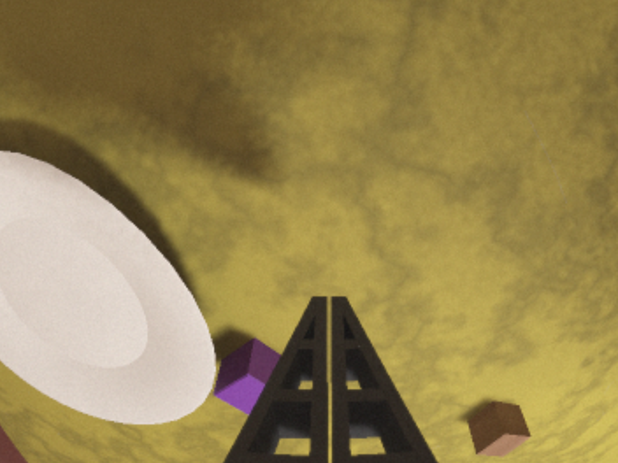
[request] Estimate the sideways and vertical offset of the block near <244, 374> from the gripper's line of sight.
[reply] Left: 3.8cm and down: 6.5cm.
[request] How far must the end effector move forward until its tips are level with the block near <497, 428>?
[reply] 3.3cm.
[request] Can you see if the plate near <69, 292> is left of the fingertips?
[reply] Yes.
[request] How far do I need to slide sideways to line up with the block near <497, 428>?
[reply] Right: 10.4cm.
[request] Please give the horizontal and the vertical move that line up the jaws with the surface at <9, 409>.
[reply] Left: 30.8cm and down: 20.9cm.
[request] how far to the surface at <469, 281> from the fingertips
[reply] 8.7cm.
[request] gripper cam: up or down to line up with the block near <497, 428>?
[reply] Down.
